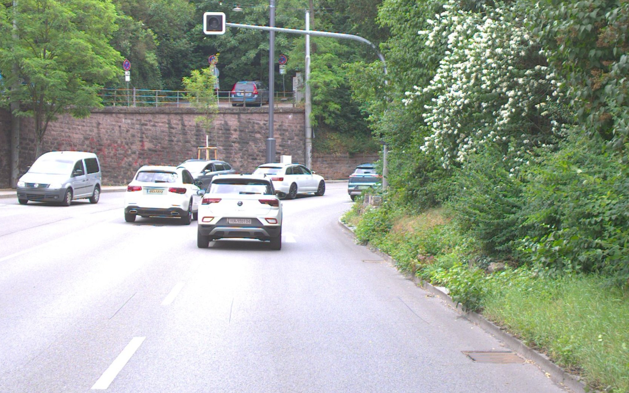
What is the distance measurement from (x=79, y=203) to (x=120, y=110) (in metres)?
18.9

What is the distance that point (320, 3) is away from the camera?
75.2 meters

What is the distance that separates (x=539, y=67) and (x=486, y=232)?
12.4 ft

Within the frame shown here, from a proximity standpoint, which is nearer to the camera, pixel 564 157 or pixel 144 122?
pixel 564 157

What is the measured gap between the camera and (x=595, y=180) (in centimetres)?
1411

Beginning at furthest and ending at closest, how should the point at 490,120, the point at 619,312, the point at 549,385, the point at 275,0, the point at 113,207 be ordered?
the point at 275,0 > the point at 113,207 > the point at 490,120 > the point at 619,312 > the point at 549,385

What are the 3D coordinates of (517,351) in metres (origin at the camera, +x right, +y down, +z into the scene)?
(1.87, 1.42, 11.97)

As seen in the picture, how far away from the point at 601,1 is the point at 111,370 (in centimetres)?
749

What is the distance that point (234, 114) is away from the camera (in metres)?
68.8

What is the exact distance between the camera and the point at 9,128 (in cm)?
5535

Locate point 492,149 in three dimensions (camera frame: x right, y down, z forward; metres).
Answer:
(2.71, -0.71, 19.74)

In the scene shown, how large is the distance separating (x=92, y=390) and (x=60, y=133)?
164 ft

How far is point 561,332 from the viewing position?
35.8ft

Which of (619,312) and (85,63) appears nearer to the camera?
(619,312)

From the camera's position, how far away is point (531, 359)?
11.6m

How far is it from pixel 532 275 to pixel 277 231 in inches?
444

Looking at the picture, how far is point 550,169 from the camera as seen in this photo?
1718 cm

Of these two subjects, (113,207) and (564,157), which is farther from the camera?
(113,207)

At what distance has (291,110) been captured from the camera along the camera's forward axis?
2818 inches

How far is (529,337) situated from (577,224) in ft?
7.19

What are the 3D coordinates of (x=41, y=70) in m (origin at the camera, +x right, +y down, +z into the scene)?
(-10.86, -4.98, 51.48)

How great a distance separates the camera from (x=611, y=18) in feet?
47.9

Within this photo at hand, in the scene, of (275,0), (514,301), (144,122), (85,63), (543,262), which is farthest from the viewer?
(275,0)
